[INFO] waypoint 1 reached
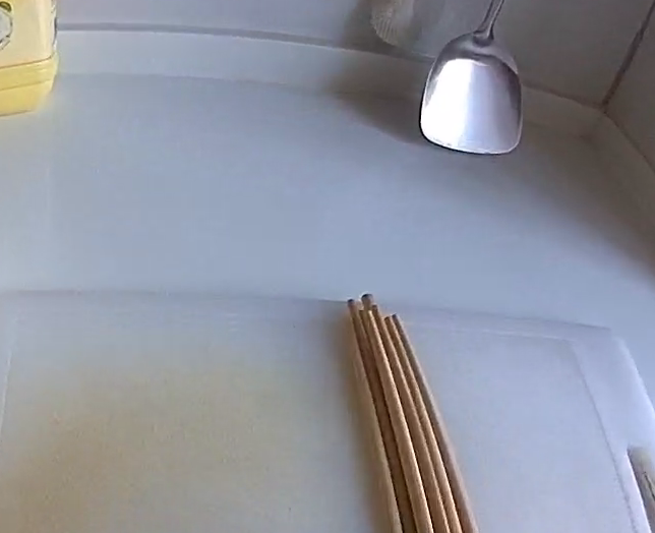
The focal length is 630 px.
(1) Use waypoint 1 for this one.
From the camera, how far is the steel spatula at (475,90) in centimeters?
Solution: 47.5 centimetres
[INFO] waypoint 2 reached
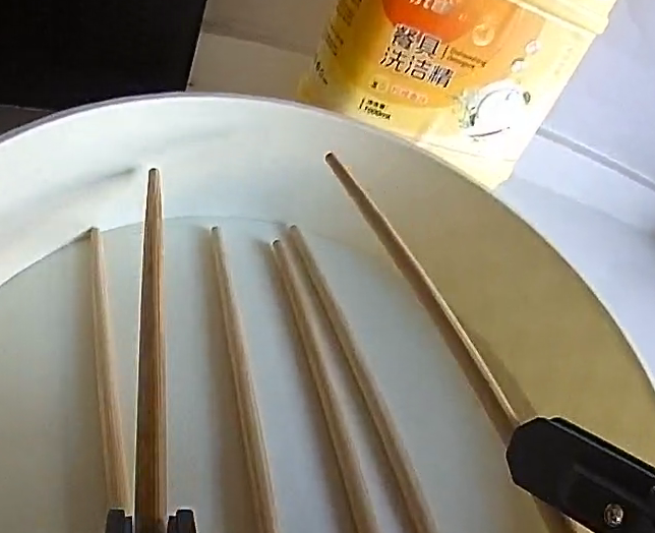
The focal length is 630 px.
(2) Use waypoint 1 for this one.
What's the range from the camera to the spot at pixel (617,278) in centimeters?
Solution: 46.9 centimetres
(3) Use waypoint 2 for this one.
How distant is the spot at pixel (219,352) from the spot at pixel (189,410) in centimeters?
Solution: 2.7 centimetres
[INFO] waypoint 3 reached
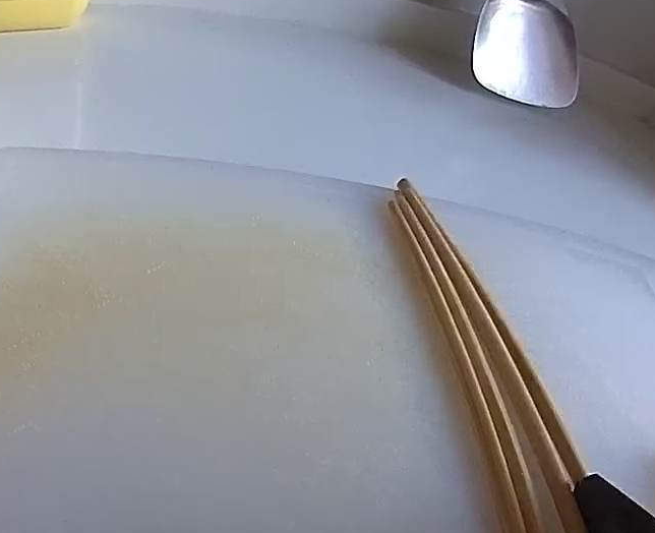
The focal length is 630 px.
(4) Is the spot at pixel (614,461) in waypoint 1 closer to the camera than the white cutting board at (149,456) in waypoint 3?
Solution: no
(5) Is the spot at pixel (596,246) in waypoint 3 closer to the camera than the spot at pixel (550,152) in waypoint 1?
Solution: yes
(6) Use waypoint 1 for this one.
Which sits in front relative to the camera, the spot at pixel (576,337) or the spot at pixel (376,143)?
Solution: the spot at pixel (576,337)
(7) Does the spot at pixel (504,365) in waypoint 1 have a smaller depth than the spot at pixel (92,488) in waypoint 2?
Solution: no
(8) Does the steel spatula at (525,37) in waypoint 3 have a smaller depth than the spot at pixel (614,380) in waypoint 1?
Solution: no
